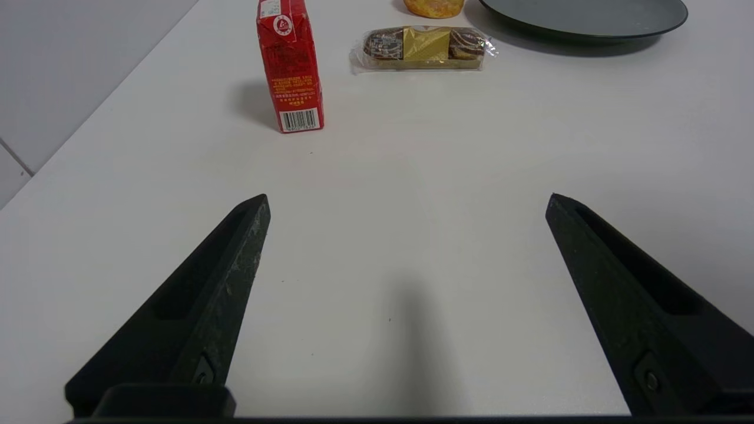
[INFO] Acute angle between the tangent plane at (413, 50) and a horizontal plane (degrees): 75°
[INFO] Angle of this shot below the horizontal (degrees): 48°
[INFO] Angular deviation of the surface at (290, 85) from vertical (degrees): 2°
